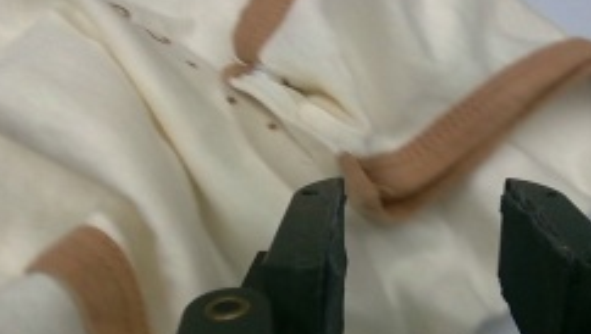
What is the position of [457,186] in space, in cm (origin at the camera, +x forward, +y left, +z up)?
(13.0, -4.1, -0.5)

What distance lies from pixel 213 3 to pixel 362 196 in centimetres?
8.5

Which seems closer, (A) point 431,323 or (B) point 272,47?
(A) point 431,323

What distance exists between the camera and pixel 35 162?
0.127m

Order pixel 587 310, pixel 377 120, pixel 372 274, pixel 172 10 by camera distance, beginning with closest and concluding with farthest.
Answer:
pixel 587 310, pixel 372 274, pixel 377 120, pixel 172 10

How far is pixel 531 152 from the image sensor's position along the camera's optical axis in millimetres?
153

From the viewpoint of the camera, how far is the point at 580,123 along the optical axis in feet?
0.522

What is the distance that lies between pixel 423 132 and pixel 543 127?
56 millimetres

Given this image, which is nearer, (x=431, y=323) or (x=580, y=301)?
(x=580, y=301)

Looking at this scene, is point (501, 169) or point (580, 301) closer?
point (580, 301)

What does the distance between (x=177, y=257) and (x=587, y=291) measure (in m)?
0.072

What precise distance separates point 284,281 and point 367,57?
0.285ft

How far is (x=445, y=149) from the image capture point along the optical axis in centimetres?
12.4

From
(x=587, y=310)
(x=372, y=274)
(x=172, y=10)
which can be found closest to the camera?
(x=587, y=310)

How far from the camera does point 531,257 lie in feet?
0.246

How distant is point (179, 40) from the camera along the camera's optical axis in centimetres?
15.6

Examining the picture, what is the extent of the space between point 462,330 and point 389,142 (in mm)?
49

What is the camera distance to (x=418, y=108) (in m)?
0.134

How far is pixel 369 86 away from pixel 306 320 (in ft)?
0.275

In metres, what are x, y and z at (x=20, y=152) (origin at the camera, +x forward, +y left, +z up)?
(0.128, 0.060, 0.003)

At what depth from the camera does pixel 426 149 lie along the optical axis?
124 millimetres

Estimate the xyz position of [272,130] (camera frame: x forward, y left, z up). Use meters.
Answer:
(0.133, 0.005, 0.009)

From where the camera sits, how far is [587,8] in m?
0.186
